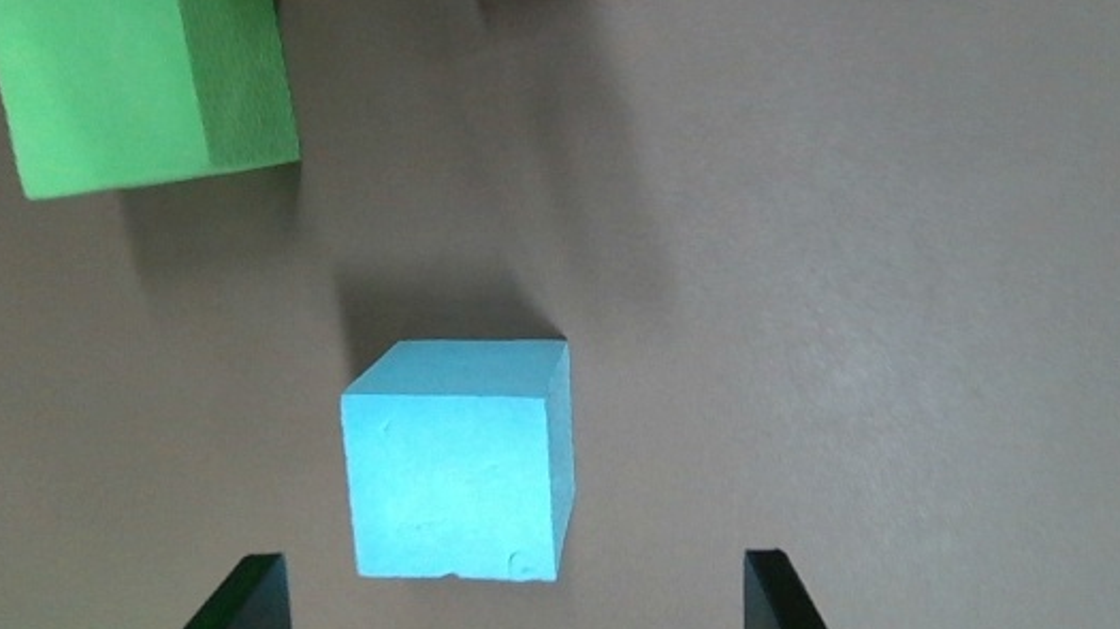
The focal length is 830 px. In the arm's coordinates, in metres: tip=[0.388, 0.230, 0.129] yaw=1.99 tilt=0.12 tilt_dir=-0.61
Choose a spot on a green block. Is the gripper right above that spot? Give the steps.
Green block: at (137, 75)
Where the gripper would land: (564, 409)
Gap right in the image: about -0.116 m
Gap up in the image: about 0.102 m
Image right, in the arm's axes = (cos(yaw), sin(yaw)) = (cos(1.99), sin(1.99)) = (-0.407, 0.913)
Image up, in the arm's axes = (-sin(yaw), cos(yaw)) = (-0.913, -0.407)
Move = gap right * image right + gap up * image up = -0.116 * (-0.407, 0.913) + 0.102 * (-0.913, -0.407) = (-0.046, -0.147) m
Goal = tip + move = (0.388, 0.230) + (-0.046, -0.147) = (0.342, 0.083) m
Length of the move = sqrt((-0.046)^2 + (-0.147)^2) = 0.154 m
Lined up (within 0.02 m)? 0.154 >= 0.02, so no
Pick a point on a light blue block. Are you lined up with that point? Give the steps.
Light blue block: at (457, 455)
Where the gripper would land: (564, 409)
Gap right in the image: about -0.030 m
Gap up in the image: about -0.009 m
Image right, in the arm's axes = (cos(yaw), sin(yaw)) = (cos(1.99), sin(1.99)) = (-0.407, 0.913)
Image up, in the arm's axes = (-sin(yaw), cos(yaw)) = (-0.913, -0.407)
Move = gap right * image right + gap up * image up = -0.030 * (-0.407, 0.913) + (-0.009) * (-0.913, -0.407) = (0.020, -0.024) m
Goal = tip + move = (0.388, 0.230) + (0.020, -0.024) = (0.408, 0.206) m
Length of the move = sqrt(0.020^2 + (-0.024)^2) = 0.031 m
Lined up (within 0.02 m)? 0.031 >= 0.02, so no
